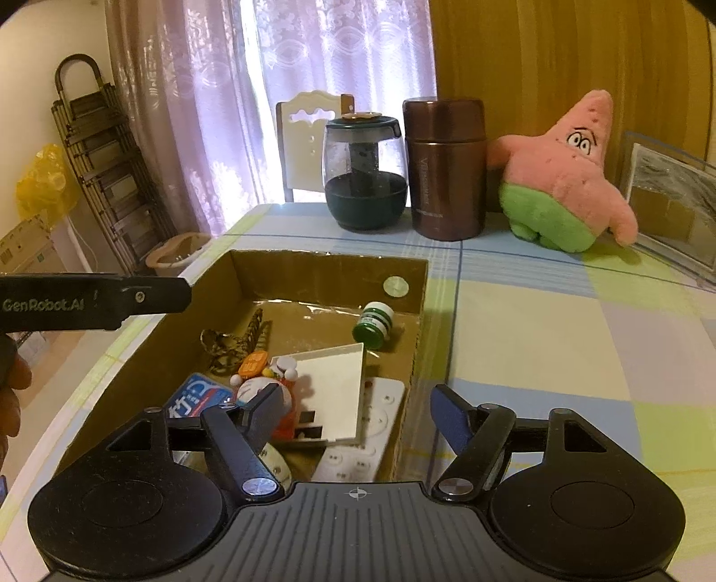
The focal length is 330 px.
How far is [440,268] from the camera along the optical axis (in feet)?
1.298

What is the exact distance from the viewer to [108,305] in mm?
114

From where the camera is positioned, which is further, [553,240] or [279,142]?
[279,142]

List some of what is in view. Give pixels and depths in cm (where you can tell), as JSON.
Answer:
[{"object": "plush star", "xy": [560, 179], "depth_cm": 32.7}, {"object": "square mirror tile", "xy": [331, 390]}, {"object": "white remote control", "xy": [363, 443], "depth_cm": 21.4}, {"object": "glass jar", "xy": [365, 175]}, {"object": "green bottle", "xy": [374, 325], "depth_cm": 28.5}, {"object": "brown flask", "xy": [445, 170], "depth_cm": 39.3}]

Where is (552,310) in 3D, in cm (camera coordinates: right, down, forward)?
(20.8, 0.0, 31.2)

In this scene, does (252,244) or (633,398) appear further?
(252,244)

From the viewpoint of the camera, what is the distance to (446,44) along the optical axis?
35.7 cm

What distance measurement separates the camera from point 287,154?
122.4 cm

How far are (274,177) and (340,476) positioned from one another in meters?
1.508

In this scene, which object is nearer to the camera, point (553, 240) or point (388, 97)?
point (553, 240)

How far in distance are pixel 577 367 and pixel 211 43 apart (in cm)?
176.3

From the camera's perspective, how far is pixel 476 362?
0.906 ft

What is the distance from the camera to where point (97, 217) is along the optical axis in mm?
1423

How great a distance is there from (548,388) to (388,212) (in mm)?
326

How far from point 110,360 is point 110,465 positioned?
360 mm

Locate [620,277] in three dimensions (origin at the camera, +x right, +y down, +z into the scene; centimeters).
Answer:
(34.5, -4.2, 33.7)

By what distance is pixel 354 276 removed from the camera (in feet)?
1.071

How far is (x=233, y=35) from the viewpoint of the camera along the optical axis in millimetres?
1033
